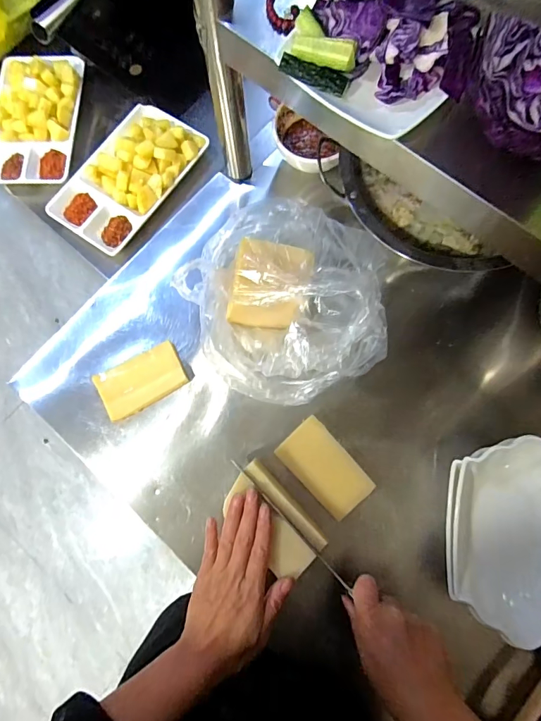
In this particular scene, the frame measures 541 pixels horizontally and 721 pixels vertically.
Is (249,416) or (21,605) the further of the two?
(21,605)

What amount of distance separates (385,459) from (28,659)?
119.6cm

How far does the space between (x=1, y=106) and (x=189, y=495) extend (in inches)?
25.83

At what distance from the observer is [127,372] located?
49.7cm

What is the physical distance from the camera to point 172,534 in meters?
0.47

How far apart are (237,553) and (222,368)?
0.20 m

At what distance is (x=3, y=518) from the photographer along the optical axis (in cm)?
113.4

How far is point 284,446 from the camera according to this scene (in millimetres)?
469

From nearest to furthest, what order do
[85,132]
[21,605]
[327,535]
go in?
[327,535] → [85,132] → [21,605]

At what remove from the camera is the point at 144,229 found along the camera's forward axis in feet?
1.93

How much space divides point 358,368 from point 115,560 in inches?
42.73

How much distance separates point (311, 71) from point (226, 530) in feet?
1.38

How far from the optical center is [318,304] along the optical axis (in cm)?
42.7

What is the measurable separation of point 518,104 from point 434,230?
0.799ft

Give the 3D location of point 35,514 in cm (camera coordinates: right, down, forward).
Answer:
(-67.9, 44.4, 115.0)

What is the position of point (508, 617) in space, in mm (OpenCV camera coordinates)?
(229, 247, 392)

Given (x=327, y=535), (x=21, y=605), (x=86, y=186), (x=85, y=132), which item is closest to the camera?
(x=327, y=535)

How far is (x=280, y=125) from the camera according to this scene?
21.21 inches

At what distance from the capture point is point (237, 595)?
0.38m

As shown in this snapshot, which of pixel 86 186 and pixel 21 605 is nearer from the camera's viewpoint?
pixel 86 186

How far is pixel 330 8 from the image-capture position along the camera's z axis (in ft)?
1.07

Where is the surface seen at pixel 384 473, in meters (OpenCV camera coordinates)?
(0.133, 0.131, 0.471)

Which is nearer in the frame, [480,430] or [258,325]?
[258,325]
